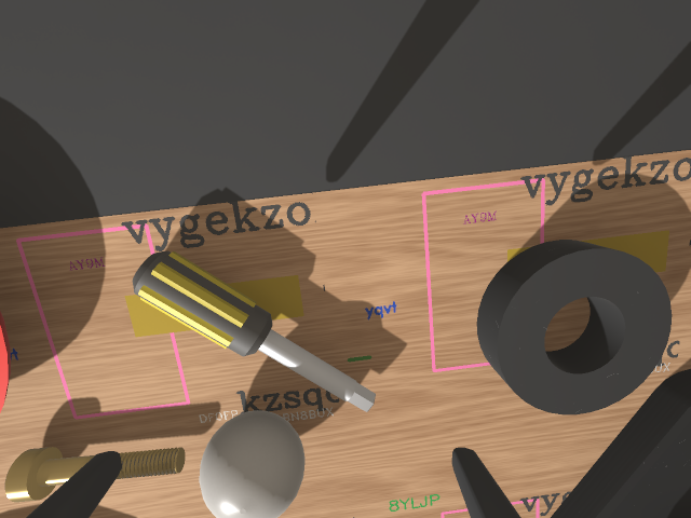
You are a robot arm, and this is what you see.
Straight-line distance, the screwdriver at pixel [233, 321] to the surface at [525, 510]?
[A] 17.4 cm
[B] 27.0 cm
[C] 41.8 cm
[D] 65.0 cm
[A]
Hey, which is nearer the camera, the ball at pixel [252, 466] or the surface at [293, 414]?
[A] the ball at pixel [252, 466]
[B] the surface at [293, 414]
[A]
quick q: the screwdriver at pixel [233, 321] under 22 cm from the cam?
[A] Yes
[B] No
[A]
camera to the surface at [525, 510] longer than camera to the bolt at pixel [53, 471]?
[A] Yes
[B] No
[A]
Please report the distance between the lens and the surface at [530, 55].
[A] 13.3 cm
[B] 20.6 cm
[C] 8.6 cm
[A]
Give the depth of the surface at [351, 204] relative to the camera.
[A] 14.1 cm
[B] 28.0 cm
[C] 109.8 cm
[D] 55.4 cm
[A]
